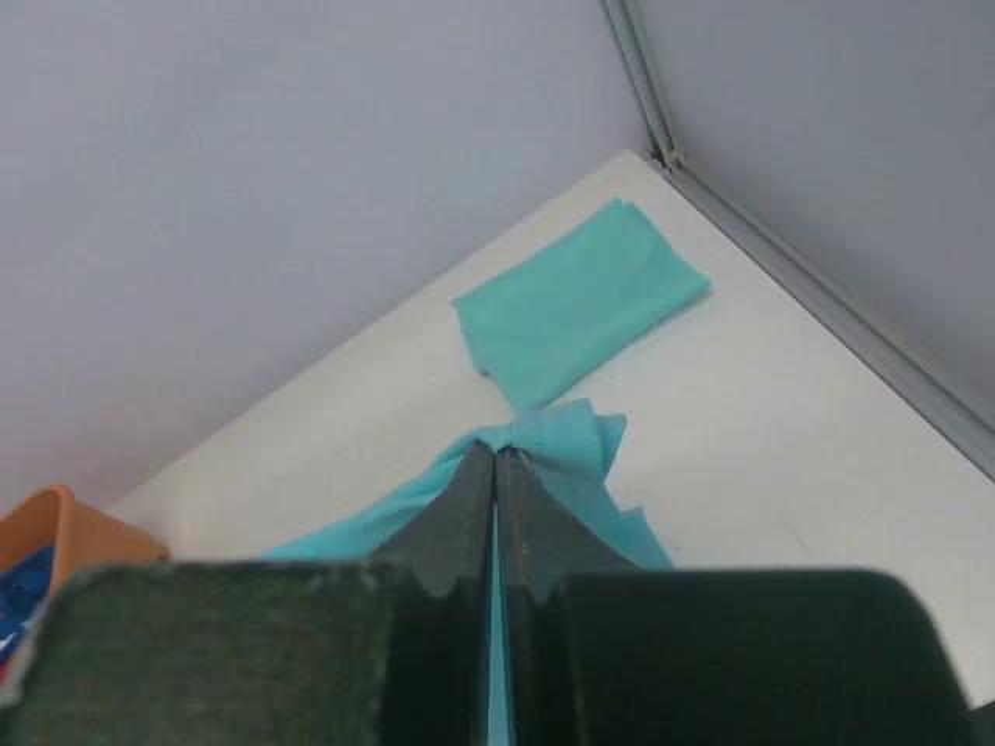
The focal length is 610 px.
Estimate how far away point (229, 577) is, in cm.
3.3
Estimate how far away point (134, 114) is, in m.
0.653
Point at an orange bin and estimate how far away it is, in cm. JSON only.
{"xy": [87, 536], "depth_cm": 72.7}
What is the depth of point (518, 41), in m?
0.730
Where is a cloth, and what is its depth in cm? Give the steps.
Location: (540, 325)
Edges: (476, 369), (663, 237)
Size in pixels = √((663 - 476)² + (369 - 237)²) = 229 px
Real size ≈ 27.9 cm
Distance = focal length × real size / size in pixels = 610 × 27.9 / 229 = 74.3 cm
